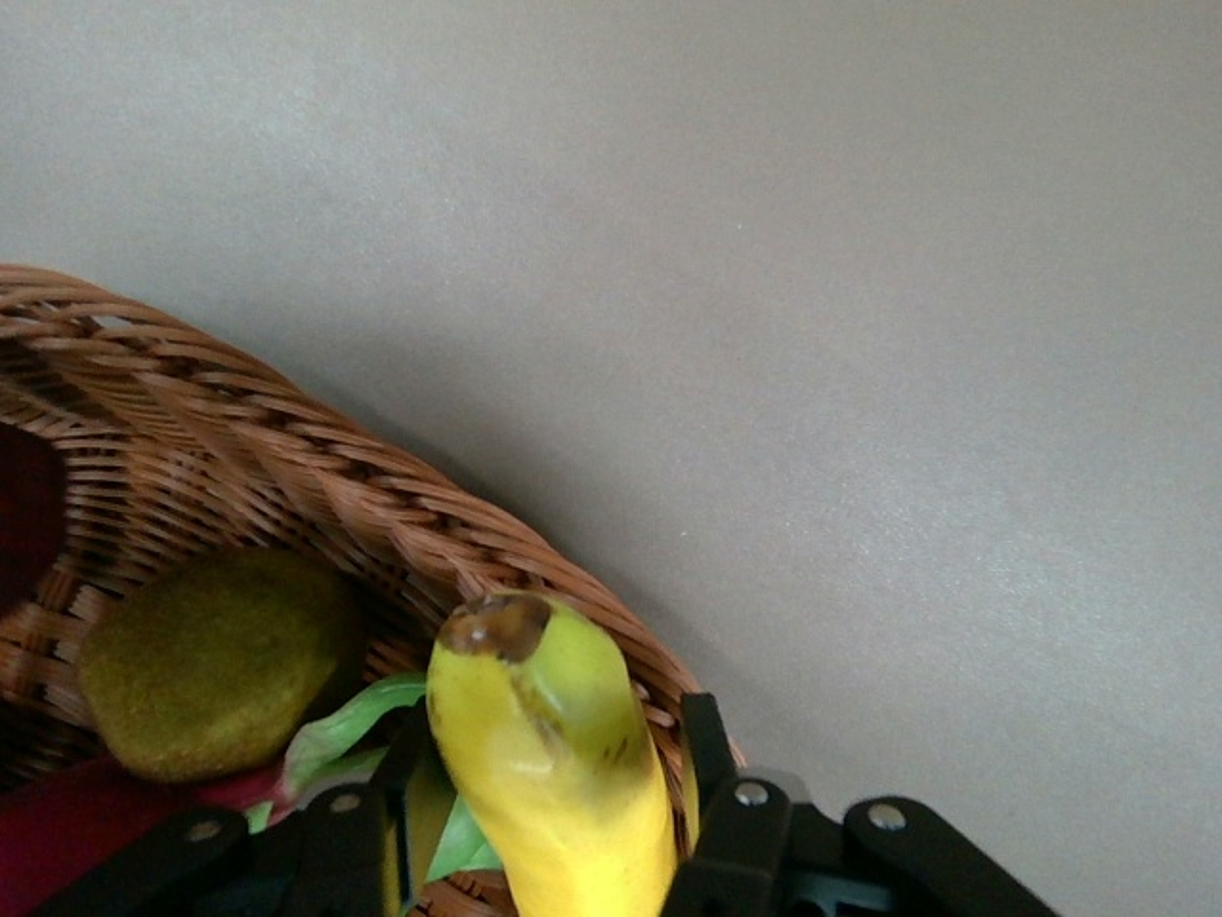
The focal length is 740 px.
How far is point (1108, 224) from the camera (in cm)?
22.3
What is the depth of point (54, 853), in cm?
16.5
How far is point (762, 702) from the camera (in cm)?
23.3
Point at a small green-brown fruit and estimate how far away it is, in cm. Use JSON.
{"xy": [239, 648], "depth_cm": 18.5}
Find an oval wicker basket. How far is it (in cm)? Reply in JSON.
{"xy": [176, 486], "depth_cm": 23.4}
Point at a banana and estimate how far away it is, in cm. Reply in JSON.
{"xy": [537, 717], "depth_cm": 12.4}
